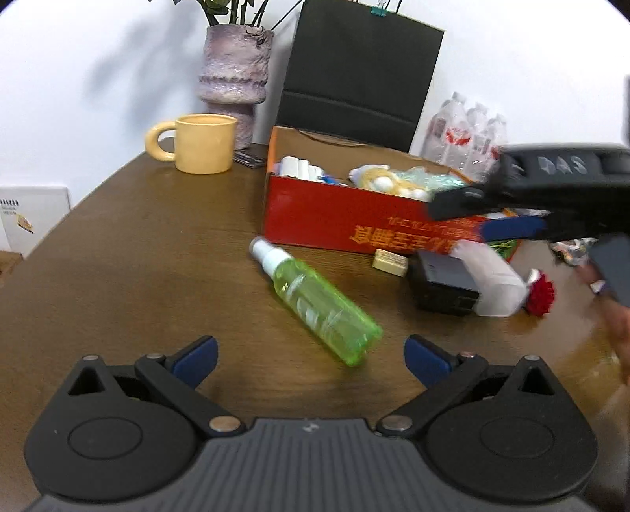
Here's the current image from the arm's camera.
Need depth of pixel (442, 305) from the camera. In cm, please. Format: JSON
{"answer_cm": 24.4}
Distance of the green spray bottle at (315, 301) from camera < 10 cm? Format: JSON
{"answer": false}
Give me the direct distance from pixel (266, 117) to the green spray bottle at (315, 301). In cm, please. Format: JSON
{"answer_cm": 50.1}
